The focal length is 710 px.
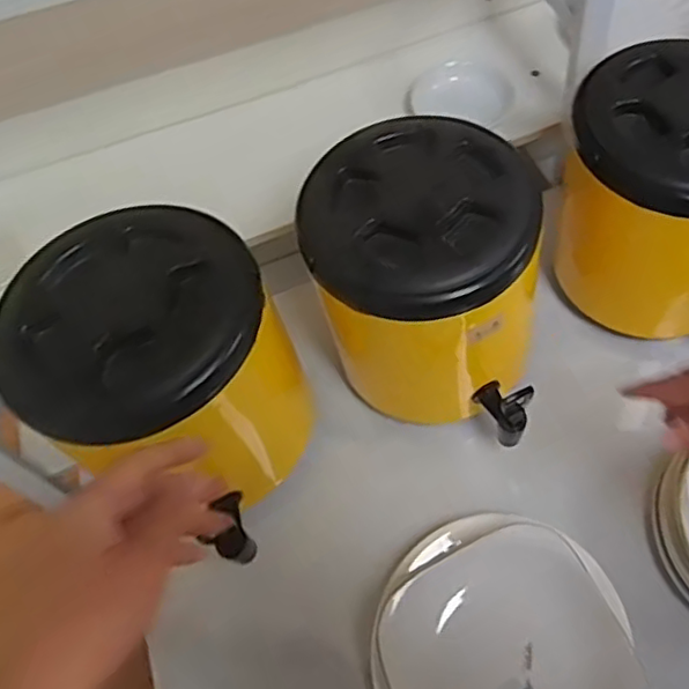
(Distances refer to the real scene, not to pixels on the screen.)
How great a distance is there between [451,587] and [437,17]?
33.52 inches

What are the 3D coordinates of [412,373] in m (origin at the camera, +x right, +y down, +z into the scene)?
(0.083, 0.033, 0.854)

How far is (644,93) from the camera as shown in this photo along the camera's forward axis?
24.58 inches

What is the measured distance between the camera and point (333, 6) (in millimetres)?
1180

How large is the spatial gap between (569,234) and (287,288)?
0.33 meters

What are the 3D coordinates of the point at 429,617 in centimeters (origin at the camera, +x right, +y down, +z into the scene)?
(7.9, 23.9, 66.4)

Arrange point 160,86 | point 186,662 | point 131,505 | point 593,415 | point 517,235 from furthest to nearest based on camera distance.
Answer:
1. point 160,86
2. point 593,415
3. point 186,662
4. point 517,235
5. point 131,505

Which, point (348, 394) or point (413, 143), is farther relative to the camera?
point (348, 394)

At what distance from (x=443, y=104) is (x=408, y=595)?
0.61 m

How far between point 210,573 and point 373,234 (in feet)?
1.25

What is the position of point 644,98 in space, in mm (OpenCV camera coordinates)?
(285, -233, 621)

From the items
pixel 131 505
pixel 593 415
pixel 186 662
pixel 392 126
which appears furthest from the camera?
pixel 593 415

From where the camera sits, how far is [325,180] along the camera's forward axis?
0.63 metres

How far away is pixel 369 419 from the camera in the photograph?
32.49 inches

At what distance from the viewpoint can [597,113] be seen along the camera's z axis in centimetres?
62.2

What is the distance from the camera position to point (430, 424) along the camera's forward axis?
83.2 cm

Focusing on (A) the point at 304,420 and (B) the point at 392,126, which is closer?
(B) the point at 392,126

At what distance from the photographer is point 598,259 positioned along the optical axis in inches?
31.13

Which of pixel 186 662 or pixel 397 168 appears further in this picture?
pixel 186 662

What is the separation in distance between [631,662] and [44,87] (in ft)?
3.60

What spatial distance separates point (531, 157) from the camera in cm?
115.5

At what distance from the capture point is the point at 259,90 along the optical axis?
3.936ft

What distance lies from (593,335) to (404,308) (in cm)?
33.0
